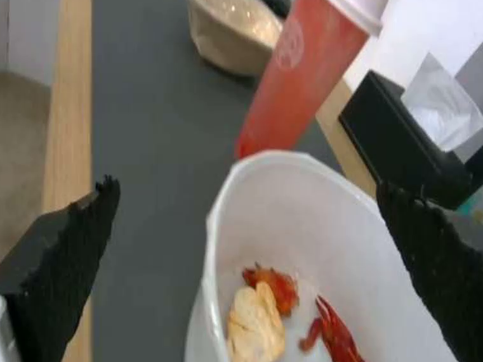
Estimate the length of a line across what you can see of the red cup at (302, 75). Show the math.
Physical size ~ 7.0 cm
Edge pixels: (269, 62), (333, 88)
Apparent size = sqrt((333 - 269)**2 + (88 - 62)**2) = 69 px
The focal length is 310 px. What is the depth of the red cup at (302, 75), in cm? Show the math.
Distance = focal length * physical size / apparent size = 310 * 7.0 / 69 = 31.4 cm
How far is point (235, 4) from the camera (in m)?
0.541
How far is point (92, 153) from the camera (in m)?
0.288
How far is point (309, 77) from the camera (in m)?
0.307
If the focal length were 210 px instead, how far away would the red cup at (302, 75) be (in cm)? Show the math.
Distance = focal length * physical size / apparent size = 210 * 7.0 / 69 = 21.3 cm
